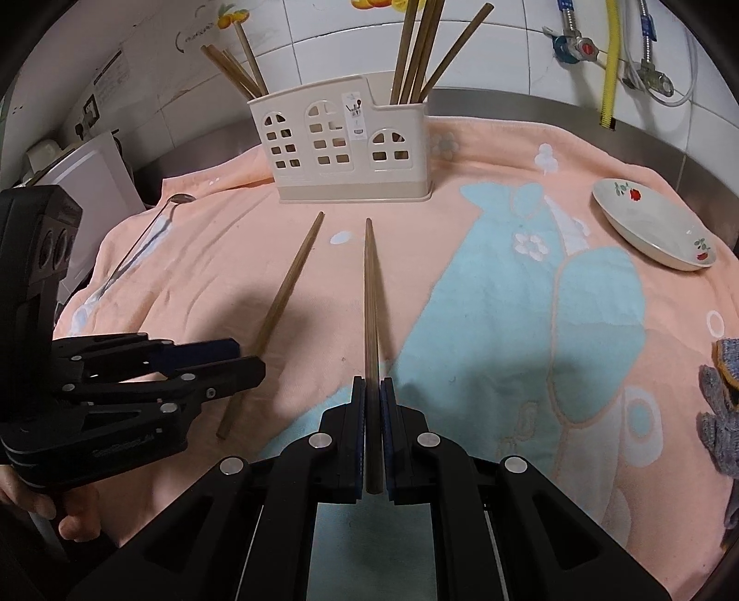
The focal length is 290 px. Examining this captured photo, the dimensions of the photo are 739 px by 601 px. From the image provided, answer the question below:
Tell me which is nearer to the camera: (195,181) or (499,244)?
(499,244)

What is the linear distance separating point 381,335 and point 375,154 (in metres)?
0.192

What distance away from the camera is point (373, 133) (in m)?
0.237

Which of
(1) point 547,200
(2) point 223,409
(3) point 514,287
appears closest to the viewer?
(2) point 223,409

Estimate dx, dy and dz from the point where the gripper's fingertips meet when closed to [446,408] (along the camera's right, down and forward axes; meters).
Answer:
(0.039, 0.011, 0.007)

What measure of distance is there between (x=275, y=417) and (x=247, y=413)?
0.060ft

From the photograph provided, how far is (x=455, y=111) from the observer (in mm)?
291

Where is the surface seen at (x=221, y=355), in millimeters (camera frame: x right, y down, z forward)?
(-91, 25, 159)

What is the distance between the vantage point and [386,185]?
279 mm

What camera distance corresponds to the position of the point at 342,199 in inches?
11.95

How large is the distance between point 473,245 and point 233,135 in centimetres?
43.1

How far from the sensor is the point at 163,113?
358 mm

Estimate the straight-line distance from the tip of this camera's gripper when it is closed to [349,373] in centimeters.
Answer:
3.3

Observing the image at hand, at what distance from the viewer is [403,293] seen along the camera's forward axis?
0.196 m

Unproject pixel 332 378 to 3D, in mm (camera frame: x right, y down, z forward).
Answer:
(-21, 36, 159)

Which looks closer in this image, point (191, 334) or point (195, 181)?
point (191, 334)

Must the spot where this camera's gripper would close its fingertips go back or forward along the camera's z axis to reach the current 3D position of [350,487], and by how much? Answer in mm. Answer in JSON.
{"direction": "back", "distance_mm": 67}

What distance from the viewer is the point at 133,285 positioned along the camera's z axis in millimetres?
276

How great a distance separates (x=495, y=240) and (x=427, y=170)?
109 mm

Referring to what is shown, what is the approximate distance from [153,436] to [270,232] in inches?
9.99

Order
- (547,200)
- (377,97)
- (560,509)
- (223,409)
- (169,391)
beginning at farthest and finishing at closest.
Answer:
(547,200) > (377,97) > (223,409) > (169,391) > (560,509)

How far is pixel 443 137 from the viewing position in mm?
318

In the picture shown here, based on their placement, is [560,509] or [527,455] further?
[527,455]

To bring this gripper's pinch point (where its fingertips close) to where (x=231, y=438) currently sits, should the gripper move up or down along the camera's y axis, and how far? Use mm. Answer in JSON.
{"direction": "down", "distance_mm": 34}

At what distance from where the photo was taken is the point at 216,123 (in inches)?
14.97

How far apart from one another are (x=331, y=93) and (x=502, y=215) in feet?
0.678

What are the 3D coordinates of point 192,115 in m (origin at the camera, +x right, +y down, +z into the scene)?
(-0.339, -0.383, 0.367)
